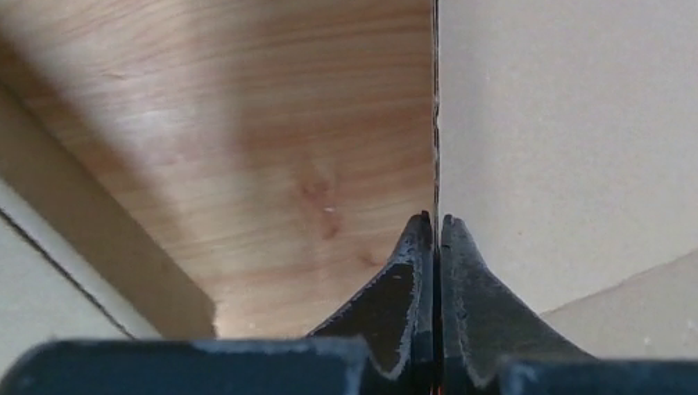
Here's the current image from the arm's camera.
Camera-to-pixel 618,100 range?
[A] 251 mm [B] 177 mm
A
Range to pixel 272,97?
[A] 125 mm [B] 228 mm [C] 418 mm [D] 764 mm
B
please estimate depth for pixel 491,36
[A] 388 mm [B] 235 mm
B
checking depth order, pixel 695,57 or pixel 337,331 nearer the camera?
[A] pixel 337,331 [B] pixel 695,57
A
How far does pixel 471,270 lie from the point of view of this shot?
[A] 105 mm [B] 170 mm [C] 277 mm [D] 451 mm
A
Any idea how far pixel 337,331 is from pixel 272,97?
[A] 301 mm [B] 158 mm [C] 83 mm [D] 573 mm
B
